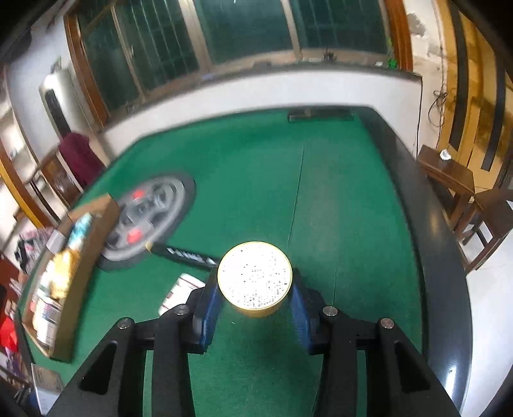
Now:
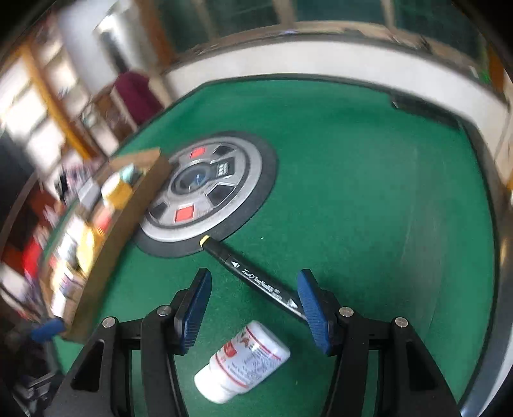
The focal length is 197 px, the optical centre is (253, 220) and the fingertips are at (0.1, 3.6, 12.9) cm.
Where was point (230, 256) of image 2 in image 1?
[172, 251]
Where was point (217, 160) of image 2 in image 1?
[153, 195]
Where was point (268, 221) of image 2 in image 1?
[195, 224]
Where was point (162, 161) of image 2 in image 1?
[113, 203]
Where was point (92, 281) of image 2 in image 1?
[67, 306]
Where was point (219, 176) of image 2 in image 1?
[155, 205]
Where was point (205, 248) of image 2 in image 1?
[153, 252]
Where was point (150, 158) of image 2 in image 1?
[102, 204]
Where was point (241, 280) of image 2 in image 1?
[184, 264]
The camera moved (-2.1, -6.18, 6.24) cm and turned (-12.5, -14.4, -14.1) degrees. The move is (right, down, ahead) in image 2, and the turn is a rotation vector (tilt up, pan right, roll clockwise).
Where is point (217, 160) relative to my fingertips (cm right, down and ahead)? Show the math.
Match in image 1: (153, 195)
Lens distortion: too large to triangulate
Depth ~ 25.9 cm
Right of the camera ~ -4.8 cm
Down from the camera ~ -8.3 cm
Offset = (right, down, depth) - fingertips = (-4.8, -8.3, 25.9) - (0.1, 3.6, 12.9) = (-4.9, -11.9, 13.0) cm
Would the fingertips close on that exact spot? no
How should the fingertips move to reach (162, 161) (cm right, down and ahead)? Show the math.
Match in image 1: (113, 203)
Lens distortion: too large to triangulate
Depth ~ 25.5 cm
Right of the camera ~ -13.2 cm
Down from the camera ~ -8.6 cm
Offset = (right, down, depth) - fingertips = (-13.2, -8.6, 25.5) - (0.1, 3.6, 12.9) = (-13.3, -12.2, 12.6) cm
Would the fingertips close on that exact spot? no
